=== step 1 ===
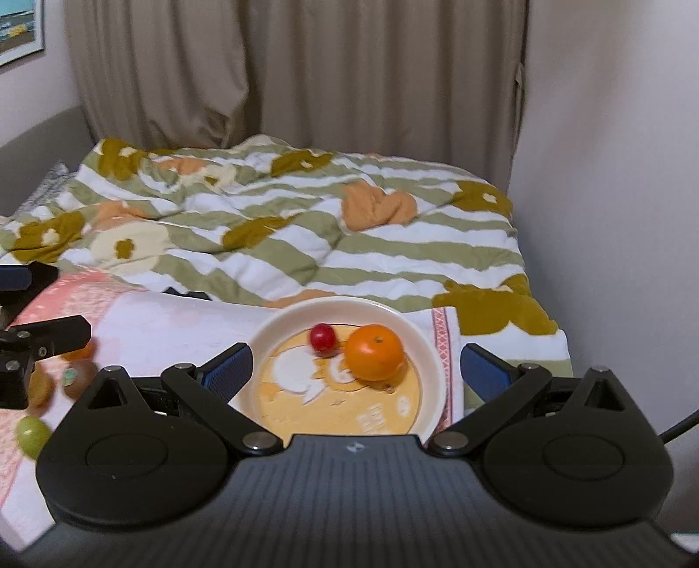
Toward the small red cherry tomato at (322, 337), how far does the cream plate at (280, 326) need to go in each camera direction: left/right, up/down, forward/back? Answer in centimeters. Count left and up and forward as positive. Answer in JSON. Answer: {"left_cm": -4.7, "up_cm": -0.8, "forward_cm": -1.3}
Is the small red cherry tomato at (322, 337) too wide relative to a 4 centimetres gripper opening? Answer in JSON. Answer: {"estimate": false}
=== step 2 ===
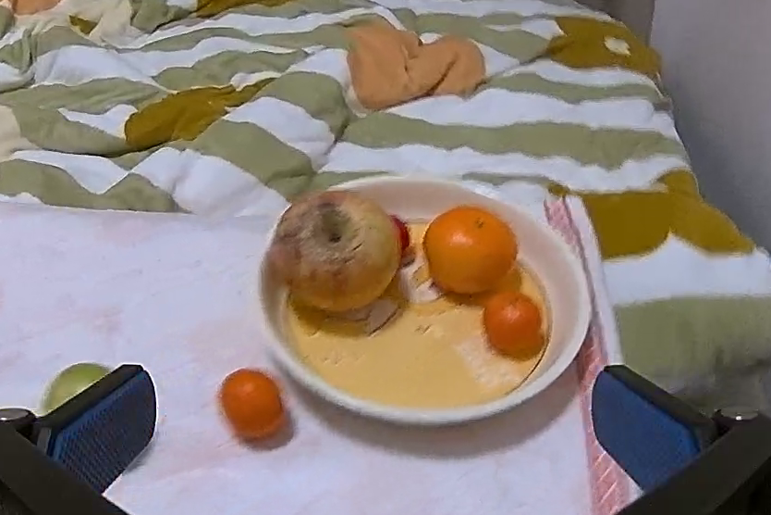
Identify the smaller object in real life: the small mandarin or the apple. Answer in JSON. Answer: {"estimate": "small mandarin"}
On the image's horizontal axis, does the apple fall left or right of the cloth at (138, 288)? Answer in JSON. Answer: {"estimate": "right"}
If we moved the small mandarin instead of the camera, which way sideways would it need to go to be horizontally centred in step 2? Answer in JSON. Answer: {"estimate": "right"}
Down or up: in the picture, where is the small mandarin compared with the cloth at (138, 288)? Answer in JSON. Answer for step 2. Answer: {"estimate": "down"}
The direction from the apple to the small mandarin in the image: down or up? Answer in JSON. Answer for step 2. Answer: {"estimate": "down"}
